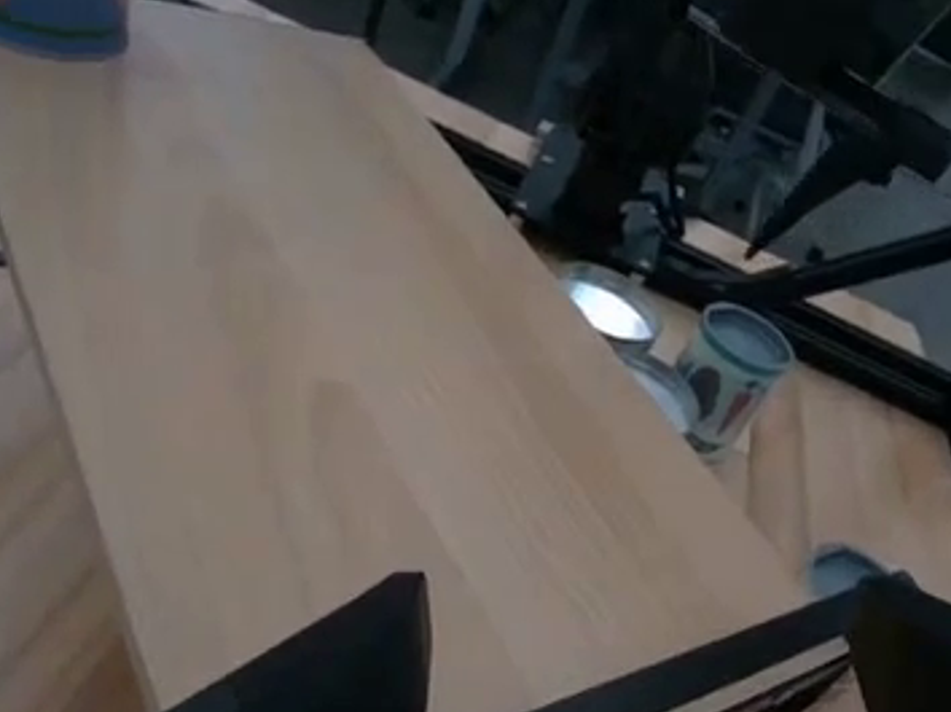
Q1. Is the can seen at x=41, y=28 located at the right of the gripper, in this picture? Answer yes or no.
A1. No.

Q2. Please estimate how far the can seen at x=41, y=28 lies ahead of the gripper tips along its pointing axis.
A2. 26.1 cm along the approach axis.

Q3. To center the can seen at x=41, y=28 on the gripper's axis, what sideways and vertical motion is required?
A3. Move 21.1 cm to the left and 10.1 cm up.

